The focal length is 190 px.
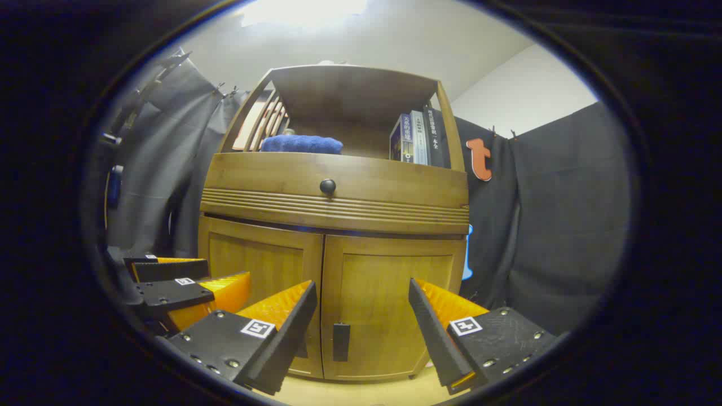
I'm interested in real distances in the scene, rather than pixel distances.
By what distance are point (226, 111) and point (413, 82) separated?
0.842m

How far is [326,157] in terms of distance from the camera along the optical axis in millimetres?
294

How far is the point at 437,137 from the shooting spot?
1.419 ft

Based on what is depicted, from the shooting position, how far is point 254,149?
415 millimetres

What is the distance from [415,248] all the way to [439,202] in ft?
0.330

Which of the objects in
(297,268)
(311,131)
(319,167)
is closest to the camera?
(297,268)

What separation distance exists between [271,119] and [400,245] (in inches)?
26.10

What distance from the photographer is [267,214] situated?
0.261 metres

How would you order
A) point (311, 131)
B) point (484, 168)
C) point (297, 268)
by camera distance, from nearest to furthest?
point (297, 268) → point (311, 131) → point (484, 168)

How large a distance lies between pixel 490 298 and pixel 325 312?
0.950 m

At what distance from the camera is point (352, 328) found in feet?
0.819

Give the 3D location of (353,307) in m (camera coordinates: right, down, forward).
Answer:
(-0.013, 0.189, 0.257)

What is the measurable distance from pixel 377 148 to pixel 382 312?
0.622 metres

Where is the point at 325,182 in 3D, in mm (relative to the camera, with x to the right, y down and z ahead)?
(-54, -43, 267)

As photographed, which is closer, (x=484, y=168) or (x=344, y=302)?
(x=344, y=302)

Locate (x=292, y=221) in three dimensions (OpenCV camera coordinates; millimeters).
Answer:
(-107, 25, 264)

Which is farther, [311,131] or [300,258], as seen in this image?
[311,131]

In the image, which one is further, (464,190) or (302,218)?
(464,190)

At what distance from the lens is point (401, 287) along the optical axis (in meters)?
0.273

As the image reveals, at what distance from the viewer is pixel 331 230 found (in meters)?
0.280

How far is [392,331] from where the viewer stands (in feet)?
0.844

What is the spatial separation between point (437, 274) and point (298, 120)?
80.1cm

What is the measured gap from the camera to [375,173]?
0.297m
